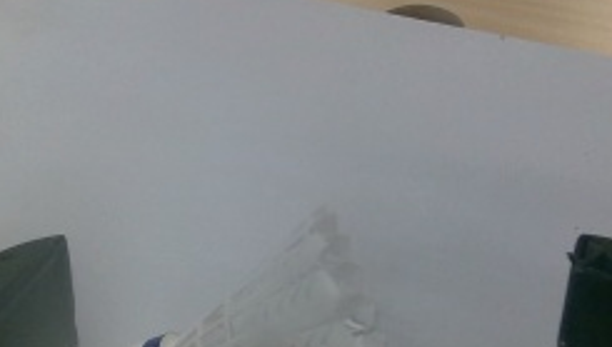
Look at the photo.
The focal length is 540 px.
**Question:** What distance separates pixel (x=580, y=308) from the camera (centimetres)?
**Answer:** Around 8.8 cm.

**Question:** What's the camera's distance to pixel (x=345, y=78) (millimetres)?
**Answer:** Around 256 mm.

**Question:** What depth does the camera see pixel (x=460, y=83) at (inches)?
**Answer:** Around 9.7 in.

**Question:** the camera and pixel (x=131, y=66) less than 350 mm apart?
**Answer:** Yes.

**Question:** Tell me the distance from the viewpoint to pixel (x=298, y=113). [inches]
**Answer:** Around 9.5 in.

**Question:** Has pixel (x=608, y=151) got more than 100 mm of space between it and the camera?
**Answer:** Yes.

